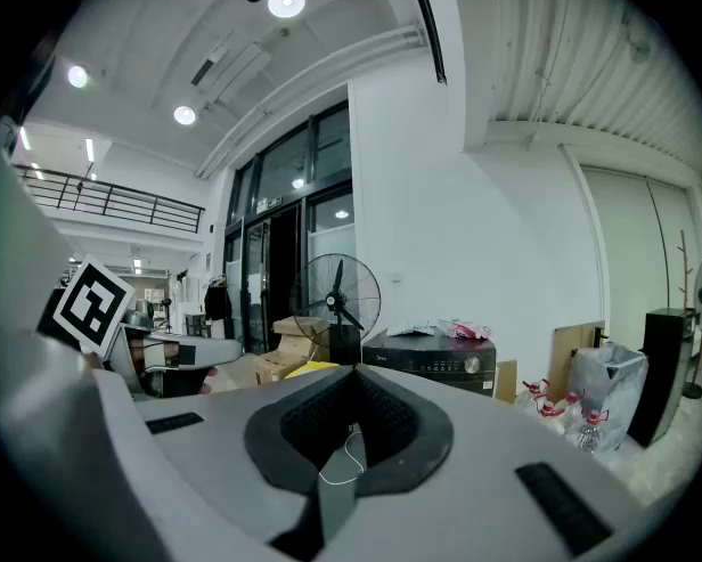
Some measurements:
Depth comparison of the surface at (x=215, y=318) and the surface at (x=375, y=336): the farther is the surface at (x=215, y=318).
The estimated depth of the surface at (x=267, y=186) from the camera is 10 ft.
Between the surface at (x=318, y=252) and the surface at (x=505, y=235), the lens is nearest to the surface at (x=505, y=235).
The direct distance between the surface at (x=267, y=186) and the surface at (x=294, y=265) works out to 6 ft.
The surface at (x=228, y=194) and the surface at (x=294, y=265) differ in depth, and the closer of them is the surface at (x=294, y=265).
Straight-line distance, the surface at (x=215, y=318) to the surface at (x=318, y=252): 8 ft.
